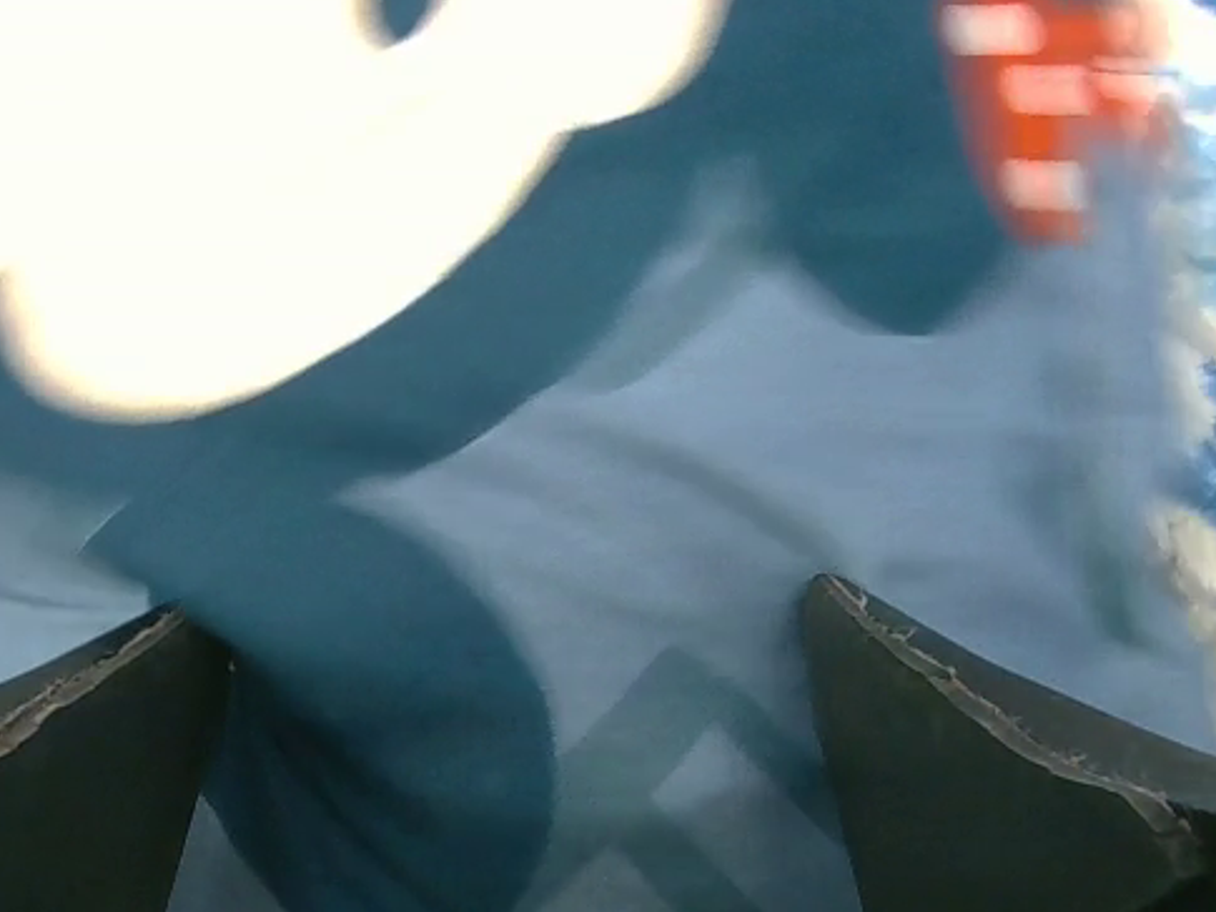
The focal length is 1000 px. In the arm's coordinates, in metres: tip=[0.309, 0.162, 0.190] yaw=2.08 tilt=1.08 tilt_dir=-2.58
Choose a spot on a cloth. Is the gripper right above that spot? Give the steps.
Cloth: pixel (748, 477)
Going straight down, the gripper lands at: (521, 613)
Gap right in the image ≈ 0.036 m
Gap up in the image ≈ 0.021 m
Image right, in the arm's axes = (cos(yaw), sin(yaw)) = (cos(2.08), sin(2.08)) = (-0.487, 0.873)
Image up, in the arm's axes = (-sin(yaw), cos(yaw)) = (-0.873, -0.487)
Move = gap right * image right + gap up * image up = 0.036 * (-0.487, 0.873) + 0.021 * (-0.873, -0.487) = (-0.036, 0.021) m
Target = tip + move = (0.309, 0.162) + (-0.036, 0.021) = (0.273, 0.183) m
Length of the move = sqrt((-0.036)^2 + 0.021^2) = 0.042 m
Lined up (within 0.02 m)? 0.042 >= 0.02, so no
